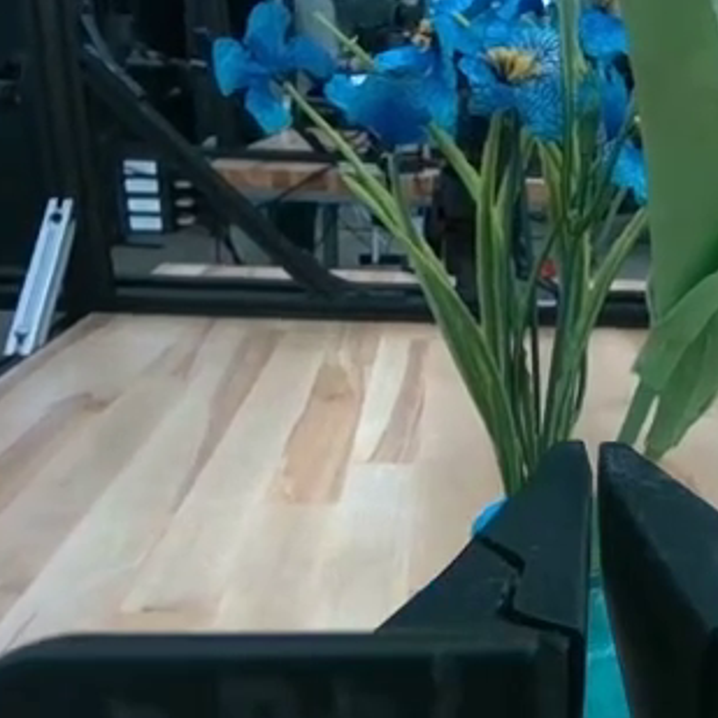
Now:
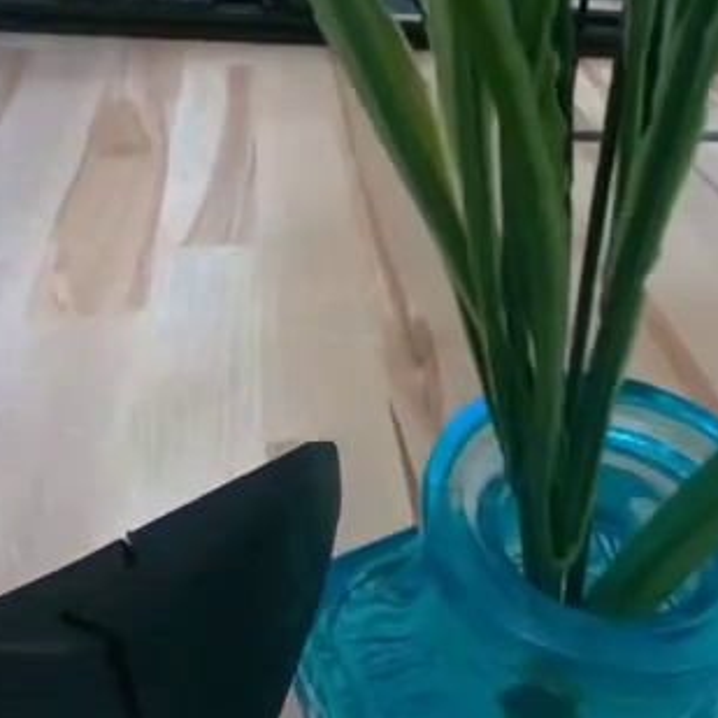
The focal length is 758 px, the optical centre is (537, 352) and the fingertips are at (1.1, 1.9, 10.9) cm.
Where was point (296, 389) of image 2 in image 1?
[432, 559]
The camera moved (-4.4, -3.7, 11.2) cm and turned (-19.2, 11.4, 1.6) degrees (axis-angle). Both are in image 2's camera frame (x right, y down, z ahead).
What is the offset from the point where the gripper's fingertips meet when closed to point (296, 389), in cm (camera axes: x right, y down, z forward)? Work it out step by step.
Same point in image 1: (432, 559)
Lens distortion: small
Without the rotation = (432, 559) rotated by (19.2, -11.4, -1.6) degrees = (280, 308)
Disparity in y = 308 − 389 = -81 px
Pixels from centre = 308 − 352 = -44 px
Depth = (focal length × move down − pixels from centre × move ahead) ÷ disparity = (758 × (-3.7) − (-44) × 11.2) ÷ (-81) = (-2804.6 − (-492.8)) ÷ (-81) = -2311.8 ÷ (-81) = 28.5 cm
Right of the camera = (x − centre x) × depth ÷ focal length = (296 − 537) × 28.5 ÷ 758 = -9.1 cm
Down from the camera = (y − centre y) × depth ÷ focal length = (389 − 352) × 28.5 ÷ 758 = 1.4 cm
Offset = (right, down, depth) − fingertips = (-9.1, 1.4, 28.5) − (1.1, 1.9, 10.9) = (-10.2, -0.5, 17.6) cm
Would closing now pinch that exact spot? no
